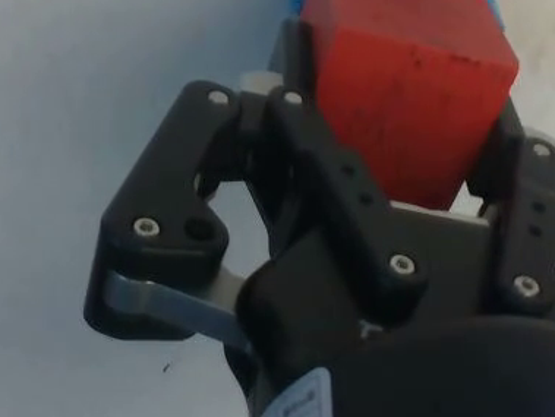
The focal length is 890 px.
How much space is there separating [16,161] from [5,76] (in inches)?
1.66

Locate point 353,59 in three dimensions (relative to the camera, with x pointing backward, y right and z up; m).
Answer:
(-0.206, 0.018, 0.035)

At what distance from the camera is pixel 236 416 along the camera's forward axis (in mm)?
495

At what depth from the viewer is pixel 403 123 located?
0.703 feet

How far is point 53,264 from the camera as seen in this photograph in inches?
16.39

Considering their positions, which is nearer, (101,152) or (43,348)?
(101,152)

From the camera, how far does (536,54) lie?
34.3 centimetres

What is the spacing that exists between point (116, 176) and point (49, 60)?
0.060m

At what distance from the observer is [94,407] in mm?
489

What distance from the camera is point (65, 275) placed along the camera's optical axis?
0.421 metres

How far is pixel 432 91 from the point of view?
0.685 ft

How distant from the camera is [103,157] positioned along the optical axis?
0.375 m

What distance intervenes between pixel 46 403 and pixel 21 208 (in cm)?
14.0

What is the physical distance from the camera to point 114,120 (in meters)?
0.363

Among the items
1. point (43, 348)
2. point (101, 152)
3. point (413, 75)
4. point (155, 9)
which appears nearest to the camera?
point (413, 75)

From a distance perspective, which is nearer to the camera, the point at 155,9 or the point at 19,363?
the point at 155,9

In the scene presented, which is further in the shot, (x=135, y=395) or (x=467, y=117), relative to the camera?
(x=135, y=395)

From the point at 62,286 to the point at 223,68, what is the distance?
0.147 meters

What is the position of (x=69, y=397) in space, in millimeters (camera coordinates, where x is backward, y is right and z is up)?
(-483, -112, -102)

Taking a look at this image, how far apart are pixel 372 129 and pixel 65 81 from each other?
0.175 meters

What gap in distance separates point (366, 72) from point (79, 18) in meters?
0.162

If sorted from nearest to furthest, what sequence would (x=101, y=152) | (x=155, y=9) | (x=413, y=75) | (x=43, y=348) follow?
1. (x=413, y=75)
2. (x=155, y=9)
3. (x=101, y=152)
4. (x=43, y=348)

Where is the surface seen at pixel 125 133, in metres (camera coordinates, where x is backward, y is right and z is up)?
(-0.367, -0.063, 0.031)
